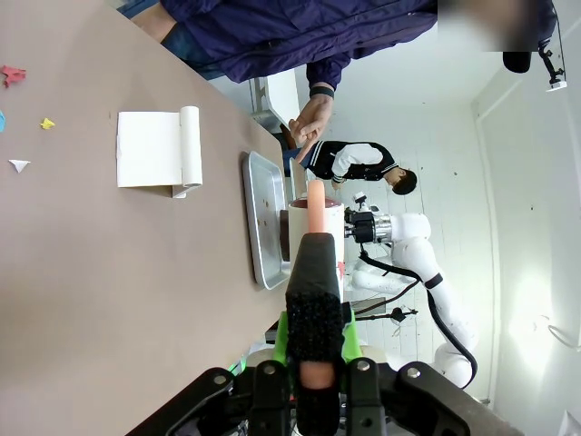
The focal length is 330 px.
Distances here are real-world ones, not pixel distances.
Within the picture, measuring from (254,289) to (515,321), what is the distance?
3.180m

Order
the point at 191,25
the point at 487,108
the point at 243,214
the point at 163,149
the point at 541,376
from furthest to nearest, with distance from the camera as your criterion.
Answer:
the point at 487,108
the point at 541,376
the point at 243,214
the point at 191,25
the point at 163,149

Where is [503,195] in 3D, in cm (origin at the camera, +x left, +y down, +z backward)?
(-220.4, -28.0, -293.1)

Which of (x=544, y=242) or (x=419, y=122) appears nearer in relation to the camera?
(x=544, y=242)

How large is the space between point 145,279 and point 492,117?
3.597 m

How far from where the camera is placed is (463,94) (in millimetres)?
3166

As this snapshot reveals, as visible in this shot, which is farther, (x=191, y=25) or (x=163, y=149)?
(x=191, y=25)

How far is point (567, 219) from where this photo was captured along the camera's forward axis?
1.814 m

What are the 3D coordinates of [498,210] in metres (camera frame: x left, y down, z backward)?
(-2.238, -0.134, -3.071)

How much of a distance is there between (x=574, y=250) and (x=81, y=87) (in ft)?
8.941

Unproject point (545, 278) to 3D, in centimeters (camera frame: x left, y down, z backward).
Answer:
(-214.4, 47.0, -217.3)

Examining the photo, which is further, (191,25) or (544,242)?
(544,242)

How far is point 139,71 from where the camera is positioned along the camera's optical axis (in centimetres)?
42.5

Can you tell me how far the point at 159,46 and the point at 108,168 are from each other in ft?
0.851

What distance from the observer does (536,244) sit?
2310mm

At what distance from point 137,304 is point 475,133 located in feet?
13.161

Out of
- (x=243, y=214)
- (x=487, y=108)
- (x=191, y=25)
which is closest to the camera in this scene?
(x=191, y=25)

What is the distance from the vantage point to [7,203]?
0.219 m

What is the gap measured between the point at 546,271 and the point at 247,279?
264.0cm

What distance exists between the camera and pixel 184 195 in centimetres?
52.3

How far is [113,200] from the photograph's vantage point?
36.8 centimetres

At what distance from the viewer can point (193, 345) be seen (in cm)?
50.4

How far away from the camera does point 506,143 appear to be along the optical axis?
2.708 meters
